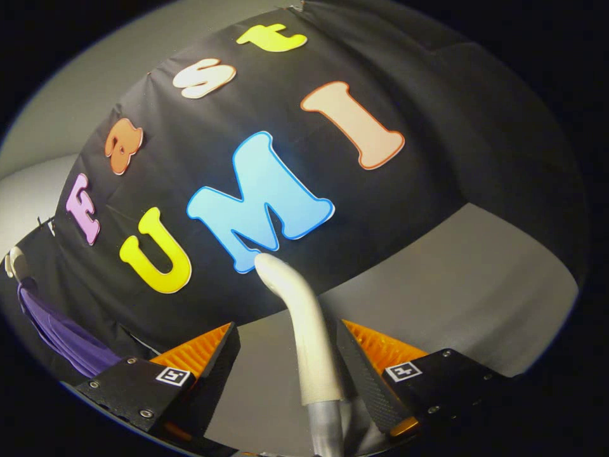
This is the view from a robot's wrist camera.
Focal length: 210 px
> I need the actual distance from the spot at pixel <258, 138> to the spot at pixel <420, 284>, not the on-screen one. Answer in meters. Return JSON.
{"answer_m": 0.501}
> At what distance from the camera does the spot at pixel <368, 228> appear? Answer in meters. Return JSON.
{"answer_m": 0.534}
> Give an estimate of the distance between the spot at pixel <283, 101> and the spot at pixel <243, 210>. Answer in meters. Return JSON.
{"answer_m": 0.363}
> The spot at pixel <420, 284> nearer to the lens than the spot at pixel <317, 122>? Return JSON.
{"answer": true}
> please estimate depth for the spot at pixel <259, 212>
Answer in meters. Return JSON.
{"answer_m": 0.521}
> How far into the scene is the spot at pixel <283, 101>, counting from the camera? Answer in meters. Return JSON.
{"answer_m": 0.459}
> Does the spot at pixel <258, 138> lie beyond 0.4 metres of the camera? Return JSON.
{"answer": true}
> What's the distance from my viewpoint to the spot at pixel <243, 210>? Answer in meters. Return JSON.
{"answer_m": 0.521}
